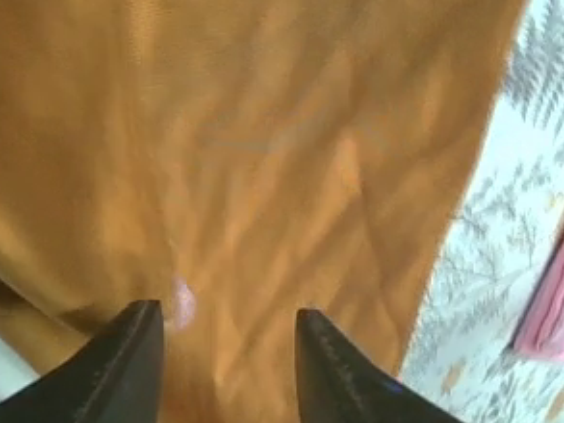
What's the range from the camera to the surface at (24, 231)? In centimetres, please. 13.6
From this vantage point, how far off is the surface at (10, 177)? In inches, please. 5.2
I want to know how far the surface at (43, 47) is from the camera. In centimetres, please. 13.7
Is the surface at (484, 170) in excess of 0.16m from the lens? Yes
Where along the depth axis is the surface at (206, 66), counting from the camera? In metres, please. 0.176
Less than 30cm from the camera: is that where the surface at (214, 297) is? Yes
